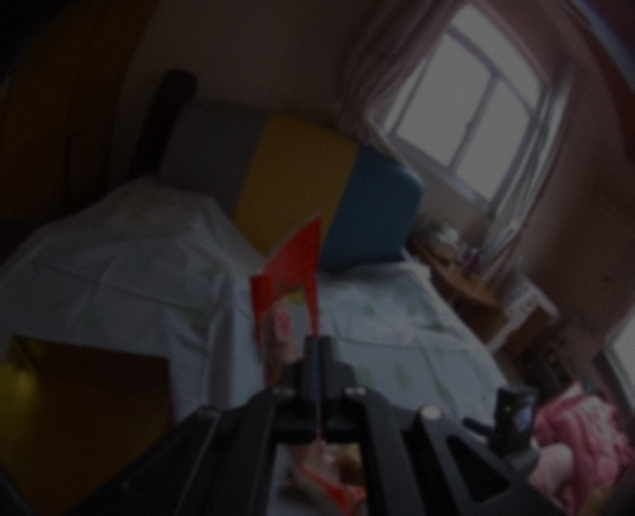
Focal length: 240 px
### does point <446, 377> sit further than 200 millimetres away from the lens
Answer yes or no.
yes

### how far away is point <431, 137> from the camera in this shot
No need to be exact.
1155 millimetres

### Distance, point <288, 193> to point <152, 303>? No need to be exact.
676 millimetres

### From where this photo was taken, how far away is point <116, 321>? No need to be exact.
286 millimetres

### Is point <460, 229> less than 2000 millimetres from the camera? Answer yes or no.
yes

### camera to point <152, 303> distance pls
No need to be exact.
348 millimetres

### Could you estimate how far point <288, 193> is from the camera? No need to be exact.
890 millimetres

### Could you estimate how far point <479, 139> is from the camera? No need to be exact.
1148 millimetres

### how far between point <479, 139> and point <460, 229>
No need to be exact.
658 millimetres

